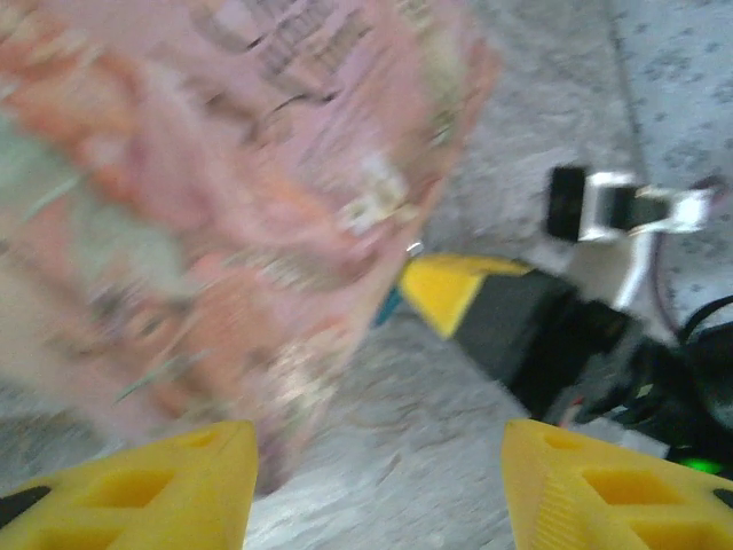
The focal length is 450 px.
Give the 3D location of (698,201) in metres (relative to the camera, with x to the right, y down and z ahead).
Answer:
(0.155, -0.036, 0.212)

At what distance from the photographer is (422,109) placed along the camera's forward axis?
0.678ft

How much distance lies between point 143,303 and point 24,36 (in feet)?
0.26

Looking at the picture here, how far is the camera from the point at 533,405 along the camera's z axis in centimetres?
21.5

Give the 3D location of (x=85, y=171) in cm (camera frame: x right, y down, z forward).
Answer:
(-8.2, -3.0, 12.8)

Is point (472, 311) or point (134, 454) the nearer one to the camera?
point (134, 454)

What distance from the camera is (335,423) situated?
265 millimetres

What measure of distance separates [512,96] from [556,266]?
0.529 feet

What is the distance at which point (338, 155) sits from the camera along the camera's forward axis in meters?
0.18

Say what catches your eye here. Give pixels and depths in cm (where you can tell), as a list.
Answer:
- padlock [389, 307]
- pink box [230, 195]: 15.0 cm

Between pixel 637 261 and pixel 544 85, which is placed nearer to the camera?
pixel 637 261

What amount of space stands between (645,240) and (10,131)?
0.840ft

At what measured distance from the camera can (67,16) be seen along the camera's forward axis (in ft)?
0.42

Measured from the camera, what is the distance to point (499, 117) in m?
0.39

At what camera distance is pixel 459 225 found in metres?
0.35

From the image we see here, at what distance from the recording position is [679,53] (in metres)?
0.55

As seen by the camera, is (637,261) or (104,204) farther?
(637,261)
